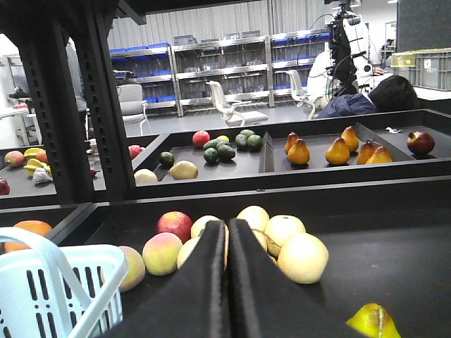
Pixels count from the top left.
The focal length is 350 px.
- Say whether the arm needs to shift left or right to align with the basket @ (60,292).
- left
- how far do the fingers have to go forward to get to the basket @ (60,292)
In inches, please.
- 5.6 inches
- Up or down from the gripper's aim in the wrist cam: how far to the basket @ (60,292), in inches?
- down 5.8 inches
